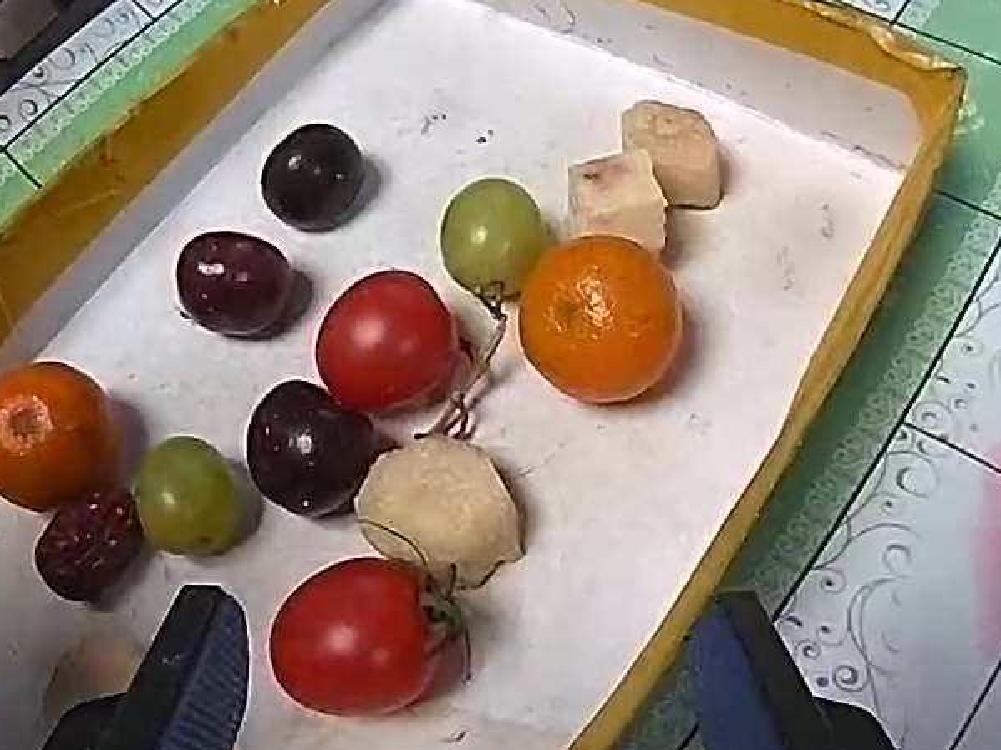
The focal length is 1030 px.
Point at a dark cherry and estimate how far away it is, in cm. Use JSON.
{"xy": [234, 284], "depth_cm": 24.4}
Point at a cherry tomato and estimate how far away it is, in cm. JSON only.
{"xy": [365, 638], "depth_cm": 18.6}
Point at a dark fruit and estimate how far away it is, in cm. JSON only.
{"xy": [318, 171], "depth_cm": 26.1}
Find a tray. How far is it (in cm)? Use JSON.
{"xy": [467, 50], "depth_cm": 30.0}
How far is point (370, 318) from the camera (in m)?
0.227
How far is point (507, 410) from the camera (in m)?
0.236
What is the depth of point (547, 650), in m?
0.204
